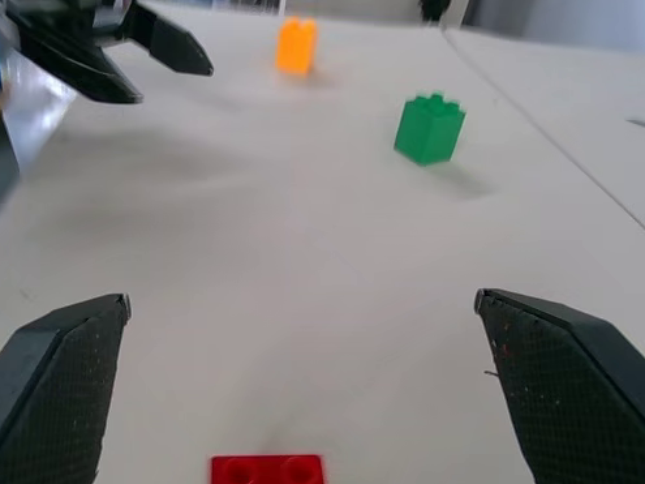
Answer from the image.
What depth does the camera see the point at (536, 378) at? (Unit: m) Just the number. 0.085
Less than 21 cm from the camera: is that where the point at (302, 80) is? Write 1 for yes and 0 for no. 0
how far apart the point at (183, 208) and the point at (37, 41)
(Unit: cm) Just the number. 11.3
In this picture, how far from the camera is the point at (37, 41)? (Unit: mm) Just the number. 258
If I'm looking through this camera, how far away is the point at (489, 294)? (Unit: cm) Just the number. 10.6
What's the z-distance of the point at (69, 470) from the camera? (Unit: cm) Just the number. 6.9
